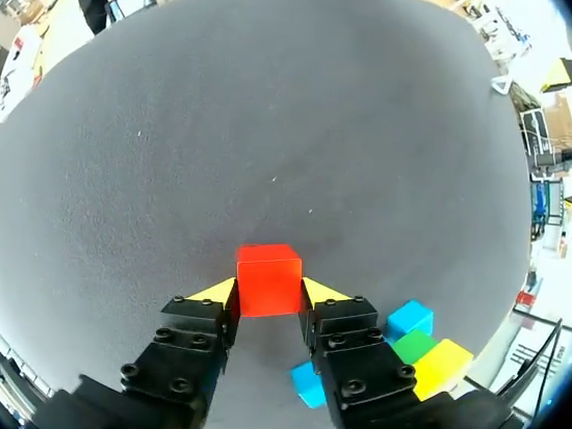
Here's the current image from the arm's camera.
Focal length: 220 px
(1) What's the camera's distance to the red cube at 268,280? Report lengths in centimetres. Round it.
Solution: Approximately 10 cm.
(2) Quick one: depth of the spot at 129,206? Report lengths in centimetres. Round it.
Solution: It's about 11 cm away.
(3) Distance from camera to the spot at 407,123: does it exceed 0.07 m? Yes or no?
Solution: yes
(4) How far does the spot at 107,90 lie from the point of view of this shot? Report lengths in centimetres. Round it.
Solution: It's roughly 10 cm from the lens.
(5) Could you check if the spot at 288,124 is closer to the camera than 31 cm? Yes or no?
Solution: yes
